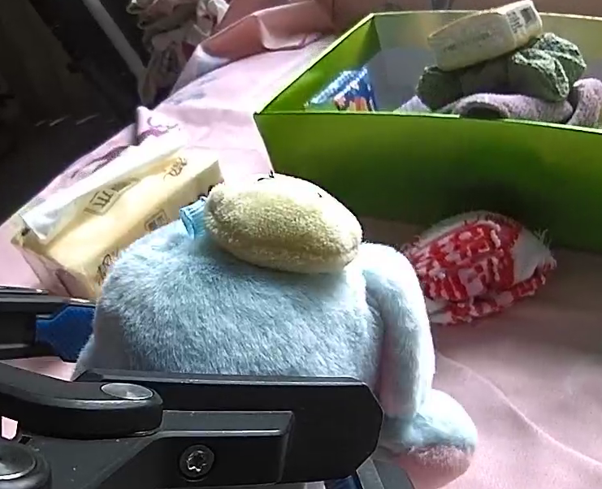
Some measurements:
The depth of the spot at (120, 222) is 0.270 meters.
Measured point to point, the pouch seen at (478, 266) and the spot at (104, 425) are 0.182 meters apart.
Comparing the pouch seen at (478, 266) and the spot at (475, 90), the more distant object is the spot at (475, 90).
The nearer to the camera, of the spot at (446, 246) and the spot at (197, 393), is the spot at (197, 393).
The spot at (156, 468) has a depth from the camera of 0.059 meters.
